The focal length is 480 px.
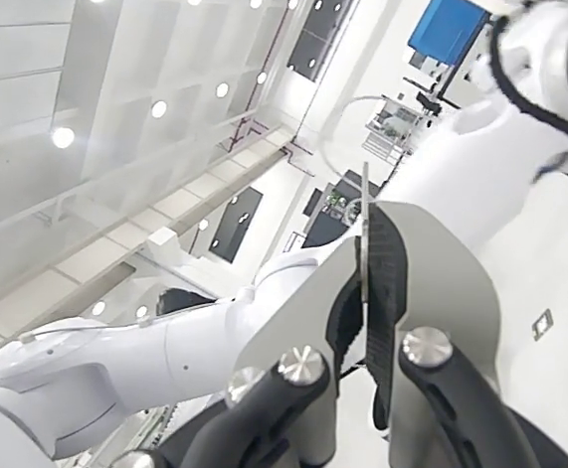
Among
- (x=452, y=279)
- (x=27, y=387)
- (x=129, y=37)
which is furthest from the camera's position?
(x=129, y=37)

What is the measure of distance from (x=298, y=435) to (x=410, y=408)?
0.80 inches

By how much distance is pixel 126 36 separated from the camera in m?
4.260

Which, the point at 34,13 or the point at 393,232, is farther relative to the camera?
the point at 34,13

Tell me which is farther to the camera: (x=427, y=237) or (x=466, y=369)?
(x=427, y=237)

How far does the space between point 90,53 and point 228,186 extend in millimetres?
2381

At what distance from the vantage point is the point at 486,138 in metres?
0.286

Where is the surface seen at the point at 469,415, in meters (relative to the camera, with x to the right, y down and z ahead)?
(0.029, 0.029, 0.072)

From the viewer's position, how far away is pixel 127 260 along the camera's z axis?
5255mm

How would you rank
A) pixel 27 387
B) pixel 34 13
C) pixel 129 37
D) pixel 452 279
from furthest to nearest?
pixel 129 37, pixel 34 13, pixel 27 387, pixel 452 279

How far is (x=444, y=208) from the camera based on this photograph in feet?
1.027

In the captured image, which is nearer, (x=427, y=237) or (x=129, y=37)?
(x=427, y=237)

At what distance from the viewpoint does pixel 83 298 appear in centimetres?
481.9

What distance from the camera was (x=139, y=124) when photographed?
4.994 meters

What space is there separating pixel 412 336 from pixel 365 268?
3.0cm

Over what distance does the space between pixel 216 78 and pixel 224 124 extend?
2.080 ft

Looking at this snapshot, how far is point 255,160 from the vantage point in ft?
20.405

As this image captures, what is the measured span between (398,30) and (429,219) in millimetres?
6339

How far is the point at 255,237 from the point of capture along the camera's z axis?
608.3cm

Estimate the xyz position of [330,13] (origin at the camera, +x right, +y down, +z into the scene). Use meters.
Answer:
(0.622, -2.778, 5.988)

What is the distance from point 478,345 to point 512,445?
0.025 metres

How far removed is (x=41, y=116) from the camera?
3893 mm

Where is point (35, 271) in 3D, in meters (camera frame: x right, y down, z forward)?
(-2.290, 0.353, 4.679)
